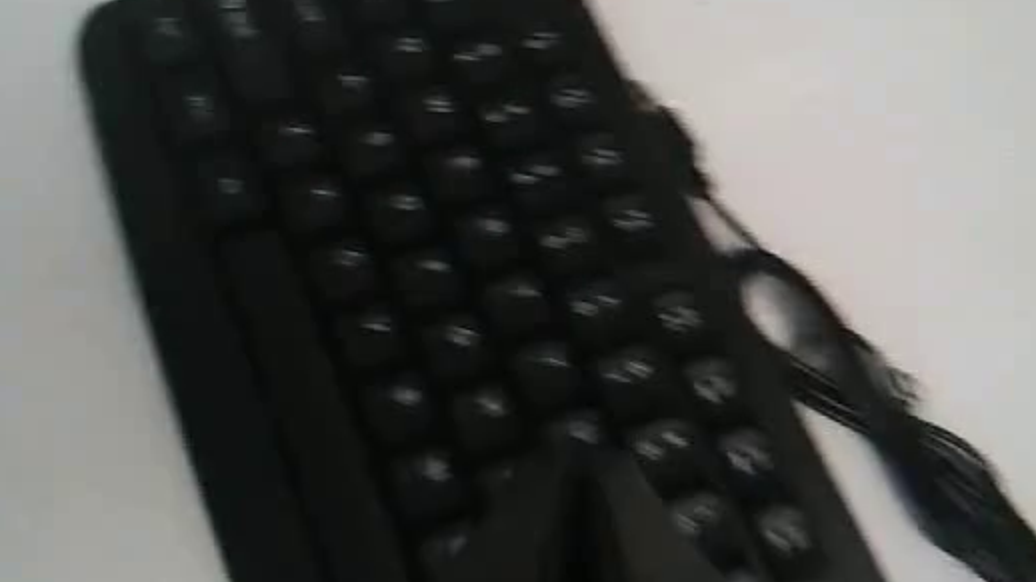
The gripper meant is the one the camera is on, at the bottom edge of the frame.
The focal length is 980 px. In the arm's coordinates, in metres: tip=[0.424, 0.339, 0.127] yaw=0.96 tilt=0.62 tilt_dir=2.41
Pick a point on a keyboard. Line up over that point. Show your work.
Keyboard: pixel (427, 263)
Spot straight below the gripper: (511, 565)
Offset right in the picture ≈ -0.025 m
Offset up in the picture ≈ 0.074 m
Picture right, in the arm's axes = (cos(yaw), sin(yaw)) = (cos(0.96), sin(0.96)) = (0.574, 0.819)
Picture up, in the arm's axes = (-sin(yaw), cos(yaw)) = (-0.819, 0.574)
Move = offset right · picture right + offset up · picture up = -0.025 · (0.574, 0.819) + 0.074 · (-0.819, 0.574) = (-0.075, 0.022) m
Goal = tip + move = (0.424, 0.339) + (-0.075, 0.022) = (0.349, 0.361) m
Length of the move = √((-0.075)² + 0.022²) = 0.078 m
Lined up before the move (within 0.02 m)? 0.078 ≥ 0.02, so no
